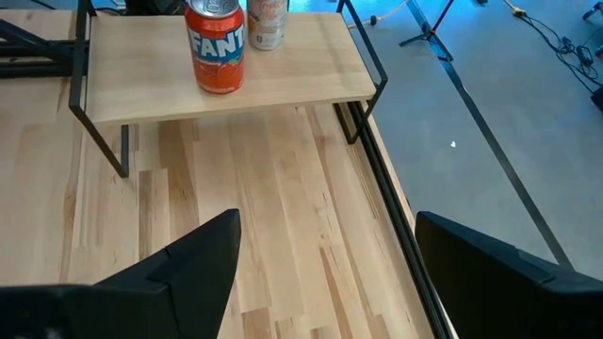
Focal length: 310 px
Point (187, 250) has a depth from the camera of 3 inches.
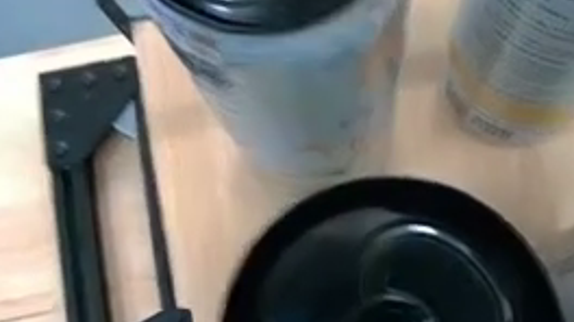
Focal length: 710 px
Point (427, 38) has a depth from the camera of 11 inches.
